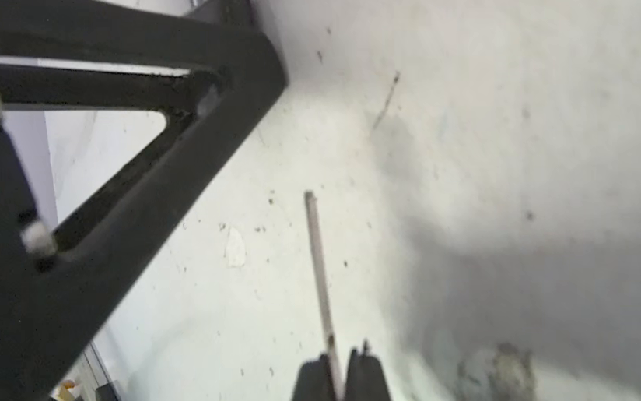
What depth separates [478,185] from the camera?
0.283 feet

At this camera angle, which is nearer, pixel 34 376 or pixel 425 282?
pixel 34 376

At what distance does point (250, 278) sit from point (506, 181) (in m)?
0.105

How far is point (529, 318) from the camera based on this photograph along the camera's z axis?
8.5cm

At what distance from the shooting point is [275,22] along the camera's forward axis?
0.125 m

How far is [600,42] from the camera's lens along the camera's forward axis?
6.3 centimetres

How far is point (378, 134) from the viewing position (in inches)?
4.08

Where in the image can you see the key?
(320,272)

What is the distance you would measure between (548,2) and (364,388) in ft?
0.201

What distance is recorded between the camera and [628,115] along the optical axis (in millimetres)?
63

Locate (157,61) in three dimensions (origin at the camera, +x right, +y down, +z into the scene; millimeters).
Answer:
(-33, -27, 105)

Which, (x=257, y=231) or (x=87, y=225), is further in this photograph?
(x=257, y=231)

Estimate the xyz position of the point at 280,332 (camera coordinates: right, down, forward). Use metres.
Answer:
(-0.011, 0.033, 0.162)

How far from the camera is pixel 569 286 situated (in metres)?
0.078

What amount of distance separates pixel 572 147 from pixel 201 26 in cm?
7.8

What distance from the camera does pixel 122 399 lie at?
396 mm

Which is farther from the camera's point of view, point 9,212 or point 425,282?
point 425,282
